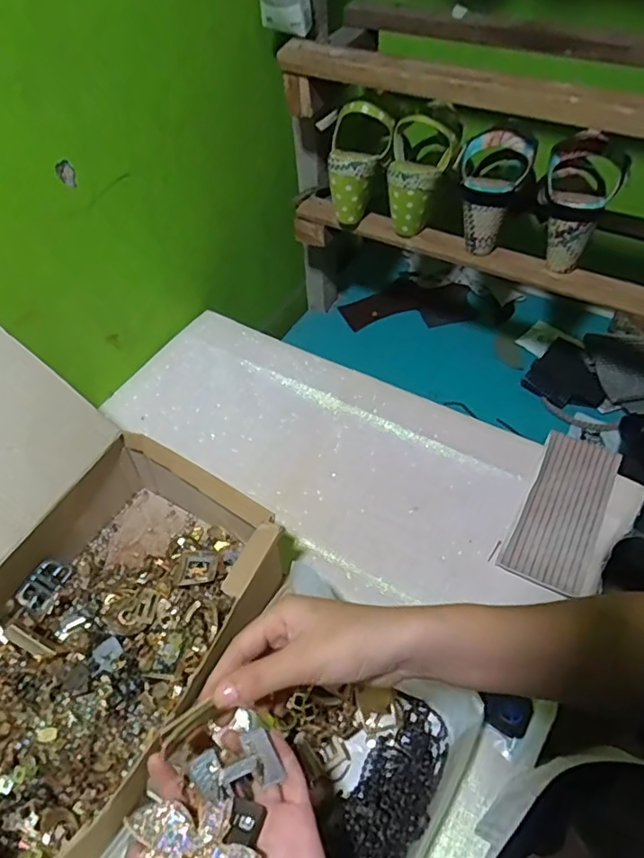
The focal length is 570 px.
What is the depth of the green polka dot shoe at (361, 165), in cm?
72.6
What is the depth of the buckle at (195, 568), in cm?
57.3
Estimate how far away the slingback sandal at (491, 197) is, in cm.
67.1
